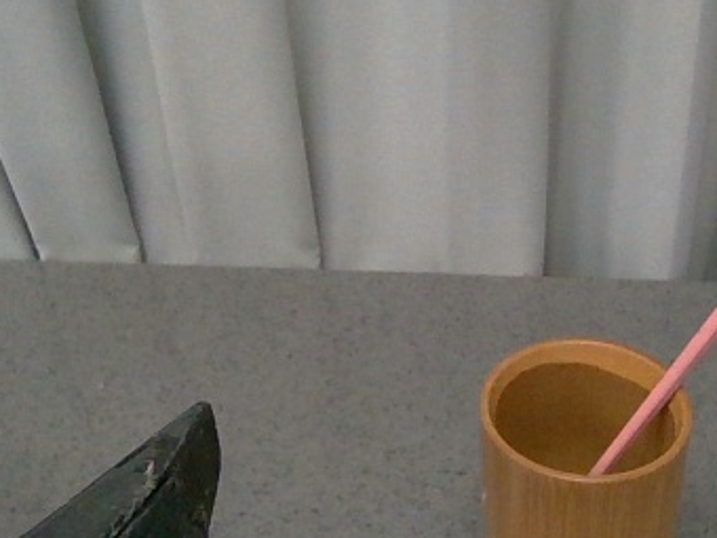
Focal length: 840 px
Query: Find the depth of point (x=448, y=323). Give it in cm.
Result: 58.7 centimeters
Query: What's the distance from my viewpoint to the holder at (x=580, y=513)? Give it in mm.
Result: 298 millimeters
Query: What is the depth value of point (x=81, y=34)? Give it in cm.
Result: 60.1 centimeters
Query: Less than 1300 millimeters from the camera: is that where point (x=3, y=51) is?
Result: yes
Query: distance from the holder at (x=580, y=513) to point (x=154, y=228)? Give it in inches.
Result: 18.3 inches
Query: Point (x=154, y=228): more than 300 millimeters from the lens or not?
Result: yes
